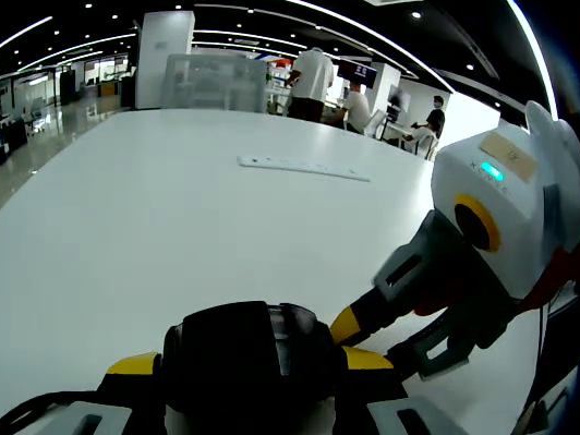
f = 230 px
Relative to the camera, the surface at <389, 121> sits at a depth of 156.2 inches.
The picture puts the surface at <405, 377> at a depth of 4.1 inches.
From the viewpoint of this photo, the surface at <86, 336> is 4.1 inches away.
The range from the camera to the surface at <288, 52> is 223.1 inches.
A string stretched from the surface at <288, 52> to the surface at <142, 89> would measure 166.4 inches.
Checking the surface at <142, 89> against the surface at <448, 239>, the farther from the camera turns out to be the surface at <142, 89>.
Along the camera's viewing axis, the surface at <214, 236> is 9.1 inches out.
